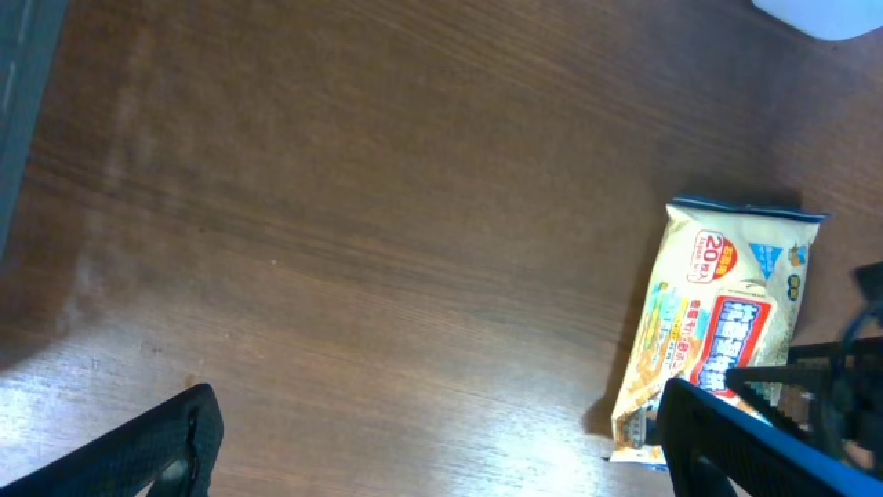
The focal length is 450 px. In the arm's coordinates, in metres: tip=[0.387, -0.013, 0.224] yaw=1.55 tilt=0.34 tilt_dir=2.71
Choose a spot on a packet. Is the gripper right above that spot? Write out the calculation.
Packet: at (727, 278)
Spot straight below the gripper: (397, 247)
Offset right in the image ≈ 0.240 m
Offset up in the image ≈ -0.019 m
Image right, in the arm's axes = (cos(yaw), sin(yaw)) = (cos(1.55), sin(1.55)) = (0.021, 1.000)
Image up, in the arm's axes = (-sin(yaw), cos(yaw)) = (-1.000, 0.021)
Move = offset right × image right + offset up × image up = 0.240 × (0.021, 1.000) + (-0.019) × (-1.000, 0.021) = (0.024, 0.240) m
Target = tip + move = (0.387, -0.013) + (0.024, 0.240) = (0.411, 0.227) m
Length of the move = √(0.024² + 0.240²) = 0.241 m
Lined up (within 0.02 m)? 0.241 ≥ 0.02, so no
